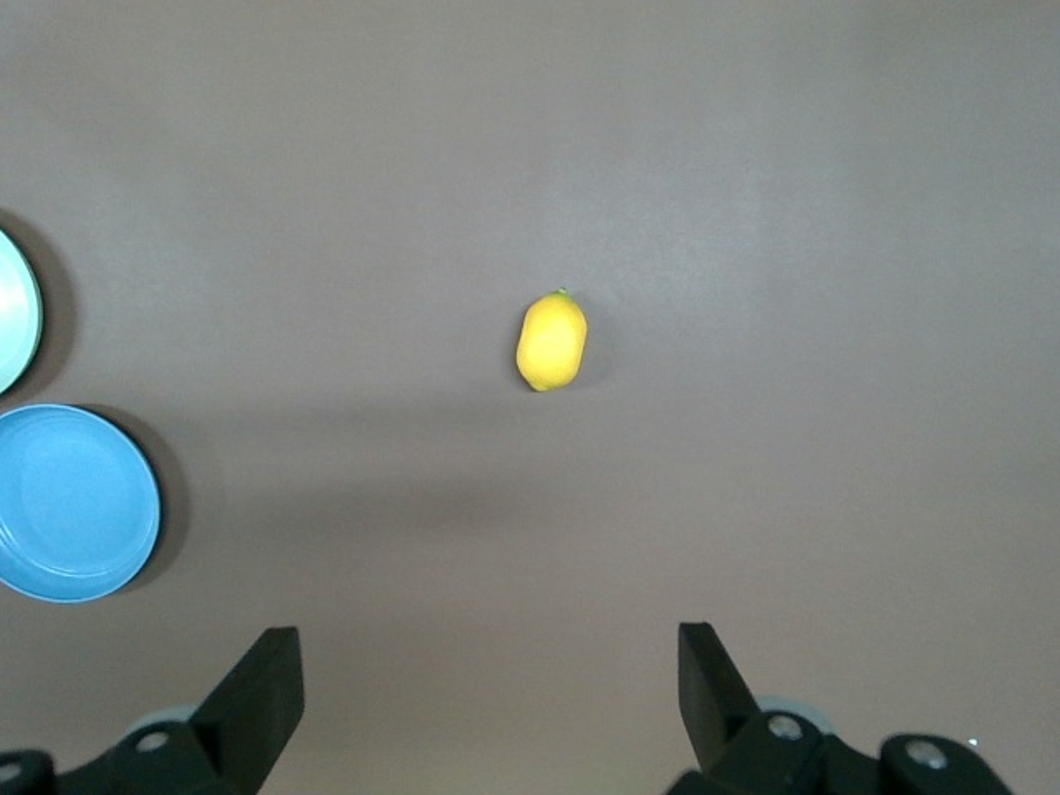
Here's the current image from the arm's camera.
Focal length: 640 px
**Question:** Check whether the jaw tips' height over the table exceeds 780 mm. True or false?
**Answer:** false

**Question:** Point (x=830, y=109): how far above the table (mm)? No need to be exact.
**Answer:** 0 mm

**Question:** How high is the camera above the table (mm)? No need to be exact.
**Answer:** 611 mm

